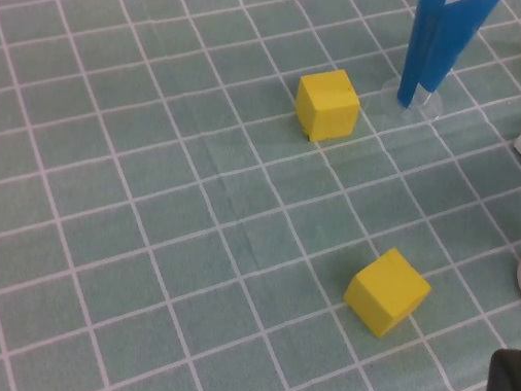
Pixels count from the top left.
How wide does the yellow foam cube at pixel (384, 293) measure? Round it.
5 cm.
